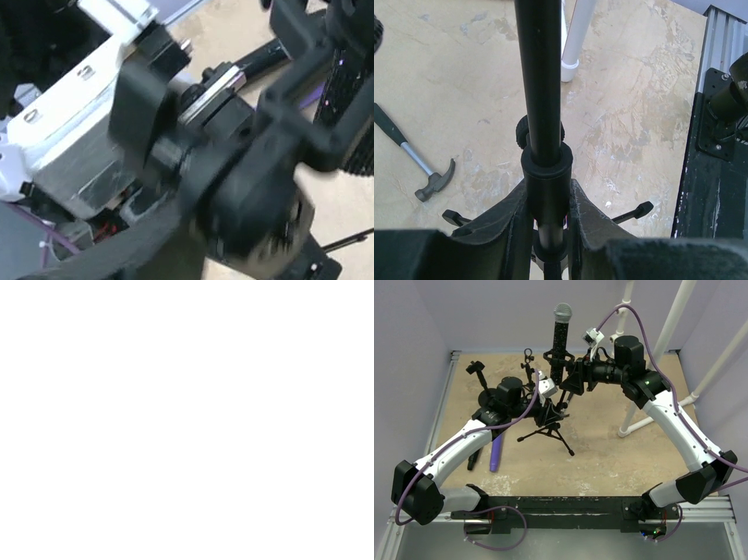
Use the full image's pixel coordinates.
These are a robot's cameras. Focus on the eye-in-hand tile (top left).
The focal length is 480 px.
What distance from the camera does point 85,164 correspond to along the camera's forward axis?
0.151m

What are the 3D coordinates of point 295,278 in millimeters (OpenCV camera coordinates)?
(56, 72, 242)

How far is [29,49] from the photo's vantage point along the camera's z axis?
22.0 cm

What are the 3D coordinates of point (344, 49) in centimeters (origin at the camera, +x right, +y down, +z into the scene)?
(4.7, -2.7, 13.4)

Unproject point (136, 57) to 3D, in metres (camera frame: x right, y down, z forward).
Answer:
(-0.014, -0.024, 0.145)

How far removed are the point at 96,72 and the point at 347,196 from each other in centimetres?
40.0

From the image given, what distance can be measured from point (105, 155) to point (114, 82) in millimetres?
23

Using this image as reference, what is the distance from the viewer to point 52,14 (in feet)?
0.680

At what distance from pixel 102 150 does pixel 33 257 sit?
0.610m

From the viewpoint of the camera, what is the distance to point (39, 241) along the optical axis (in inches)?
28.30

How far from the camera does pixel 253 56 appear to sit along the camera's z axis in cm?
59.7

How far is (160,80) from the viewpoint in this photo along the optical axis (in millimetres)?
143

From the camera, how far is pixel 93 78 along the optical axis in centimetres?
15.1

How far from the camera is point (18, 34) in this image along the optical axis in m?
0.210

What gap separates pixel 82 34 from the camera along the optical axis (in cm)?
22.4
